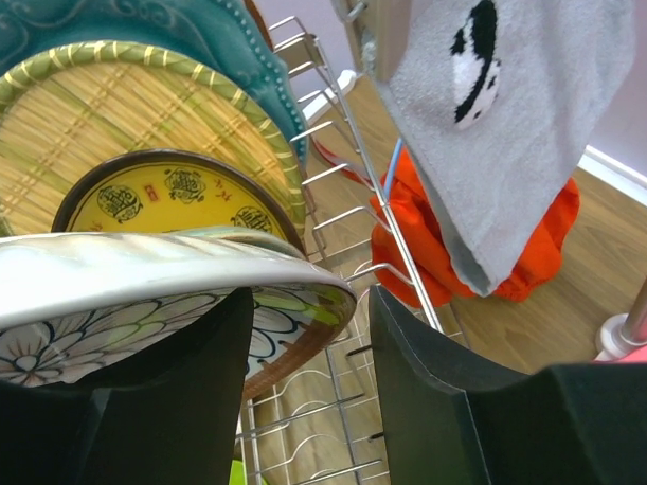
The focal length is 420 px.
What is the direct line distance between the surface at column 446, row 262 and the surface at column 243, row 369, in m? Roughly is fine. about 0.23 metres
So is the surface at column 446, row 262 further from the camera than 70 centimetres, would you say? no
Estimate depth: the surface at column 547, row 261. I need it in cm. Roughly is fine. about 41 centimetres
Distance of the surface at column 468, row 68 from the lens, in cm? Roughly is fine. about 20 centimetres
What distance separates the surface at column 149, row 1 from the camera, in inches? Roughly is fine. about 8 inches
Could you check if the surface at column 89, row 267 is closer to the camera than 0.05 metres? no
